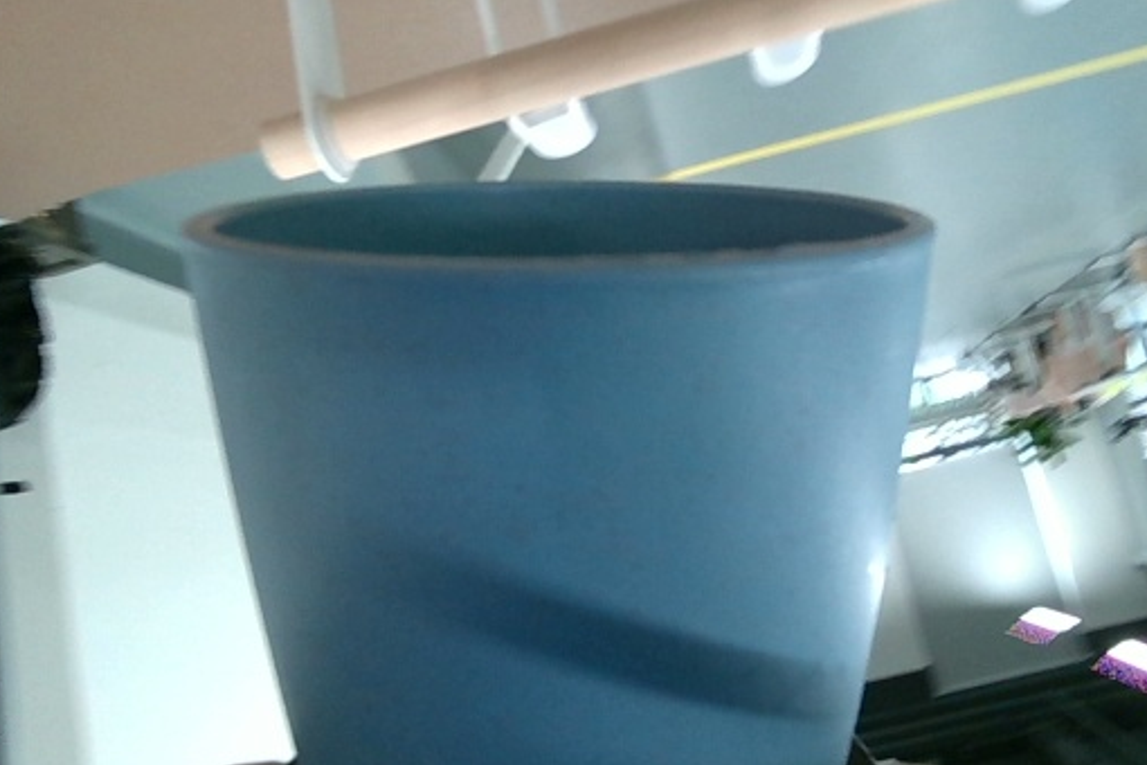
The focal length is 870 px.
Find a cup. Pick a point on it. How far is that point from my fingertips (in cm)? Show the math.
Where the fingertips would meet: pixel (602, 694), depth ≈ 16.4 cm
Cup: pixel (563, 435), depth ≈ 6.6 cm
Forward = object depth - fingertip depth = 6.6 - 16.4 = -9.8 cm
Right of the fingertips ≈ 0.3 cm
Down from the fingertips ≈ -5.7 cm
Straight-line distance = √(forward² + right² + down²) = √((-9.8)² + 0.3² + (-5.7)²) = 11.3 cm
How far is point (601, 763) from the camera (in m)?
0.079
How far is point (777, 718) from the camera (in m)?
0.085
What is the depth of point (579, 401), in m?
0.065
